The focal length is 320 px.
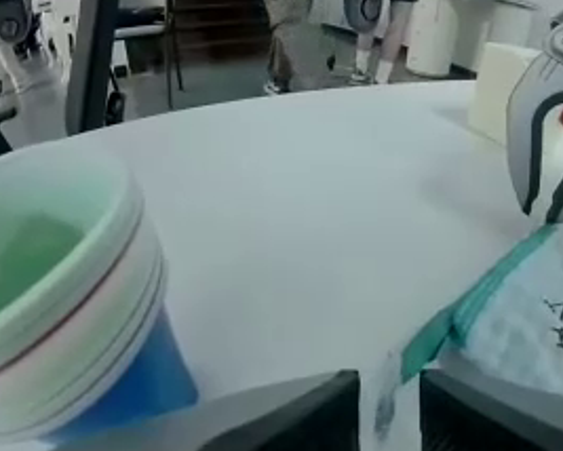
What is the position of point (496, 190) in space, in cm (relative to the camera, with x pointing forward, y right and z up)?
(23.7, 18.8, 3.1)

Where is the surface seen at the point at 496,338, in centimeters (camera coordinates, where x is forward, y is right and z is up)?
(13.1, 10.5, -6.0)

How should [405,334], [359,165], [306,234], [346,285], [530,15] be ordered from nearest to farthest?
1. [405,334]
2. [346,285]
3. [306,234]
4. [359,165]
5. [530,15]

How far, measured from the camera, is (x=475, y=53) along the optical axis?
225.3 cm

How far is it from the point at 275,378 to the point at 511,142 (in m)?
0.211

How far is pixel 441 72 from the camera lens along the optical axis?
7.662 feet

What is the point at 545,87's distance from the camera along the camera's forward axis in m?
0.149

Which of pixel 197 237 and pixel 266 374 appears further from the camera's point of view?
pixel 197 237

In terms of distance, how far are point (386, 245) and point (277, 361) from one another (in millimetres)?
102

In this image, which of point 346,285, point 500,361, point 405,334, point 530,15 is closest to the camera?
point 500,361

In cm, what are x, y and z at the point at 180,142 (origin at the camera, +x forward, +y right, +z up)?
(31.9, -10.2, 8.1)

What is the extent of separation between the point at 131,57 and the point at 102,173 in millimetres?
2835

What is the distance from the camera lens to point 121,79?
7.711ft

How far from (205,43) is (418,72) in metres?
1.936

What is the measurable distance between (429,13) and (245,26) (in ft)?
5.761

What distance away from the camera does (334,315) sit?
0.160 m

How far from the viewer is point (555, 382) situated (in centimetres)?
10.0

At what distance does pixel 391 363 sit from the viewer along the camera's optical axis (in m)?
0.134

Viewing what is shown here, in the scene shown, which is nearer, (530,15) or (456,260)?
(456,260)

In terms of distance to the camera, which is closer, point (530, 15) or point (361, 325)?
point (361, 325)

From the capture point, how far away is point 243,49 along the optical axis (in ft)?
9.252

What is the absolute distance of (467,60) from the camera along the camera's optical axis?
236.3 centimetres

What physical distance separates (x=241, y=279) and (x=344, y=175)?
0.131m
